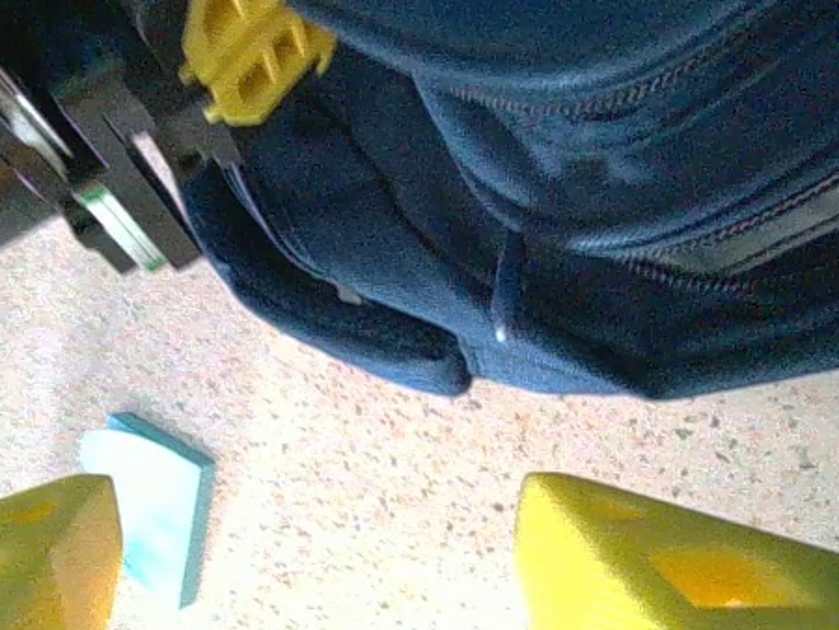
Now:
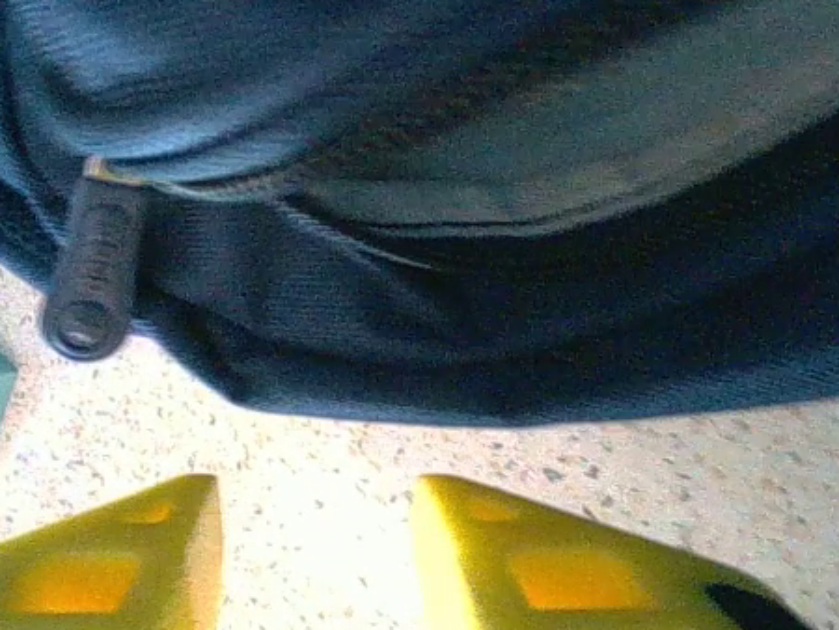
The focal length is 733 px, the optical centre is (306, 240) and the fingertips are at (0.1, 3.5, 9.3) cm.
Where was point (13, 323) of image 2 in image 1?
[205, 424]
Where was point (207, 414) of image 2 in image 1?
[388, 457]
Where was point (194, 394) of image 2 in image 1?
[374, 442]
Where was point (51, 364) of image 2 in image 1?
[243, 449]
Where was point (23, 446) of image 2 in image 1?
[232, 525]
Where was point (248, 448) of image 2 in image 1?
[429, 475]
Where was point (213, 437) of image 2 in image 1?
[397, 474]
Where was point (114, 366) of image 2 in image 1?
[300, 437]
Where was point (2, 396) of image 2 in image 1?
[208, 486]
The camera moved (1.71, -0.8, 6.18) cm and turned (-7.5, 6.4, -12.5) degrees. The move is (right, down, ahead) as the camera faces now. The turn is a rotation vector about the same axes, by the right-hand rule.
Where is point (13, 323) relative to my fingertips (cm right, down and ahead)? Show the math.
Same point in image 1: (205, 424)
Lens distortion: small
Corrected for the turn = (205, 424) rotated by (7.5, -6.4, 12.5) degrees = (96, 294)
Parallax in x = 96 − 13 = 83 px
Pixels from centre = 96 − 306 = -210 px
Depth = (focal length × move right − pixels from centre × move ahead) ÷ parallax = (733 × 1.71 − (-210) × 6.18) ÷ 83 = (1253.43 − (-1297.8)) ÷ 83 = 2551.23 ÷ 83 = 30.7 cm
Right of the camera = (x − centre x) × depth ÷ focal length = (13 − 306) × 30.7 ÷ 733 = -12.3 cm
Down from the camera = (y − centre y) × depth ÷ focal length = (323 − 240) × 30.7 ÷ 733 = 3.5 cm
From the fingertips = (right, down, depth) − fingertips = (-12.3, 3.5, 30.7) − (0.1, 3.5, 9.3) = (-12.4, 0.0, 21.4) cm
Between the fingers? no
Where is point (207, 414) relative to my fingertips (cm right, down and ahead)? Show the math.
Same point in image 1: (388, 457)
Lens distortion: small
Corrected for the turn = (388, 457) rotated by (7.5, -6.4, 12.5) degrees = (268, 359)
Parallax in x = 268 − 207 = 61 px
Pixels from centre = 268 − 306 = -38 px
Depth = (focal length × move right − pixels from centre × move ahead) ÷ parallax = (733 × 1.71 − (-38) × 6.18) ÷ 61 = (1253.43 − (-234.84)) ÷ 61 = 1488.27 ÷ 61 = 24.4 cm
Right of the camera = (x − centre x) × depth ÷ focal length = (207 − 306) × 24.4 ÷ 733 = -3.3 cm
Down from the camera = (y − centre y) × depth ÷ focal length = (414 − 240) × 24.4 ÷ 733 = 5.8 cm
From the fingertips = (right, down, depth) − fingertips = (-3.3, 5.8, 24.4) − (0.1, 3.5, 9.3) = (-3.4, 2.3, 15.1) cm
Between the fingers? no
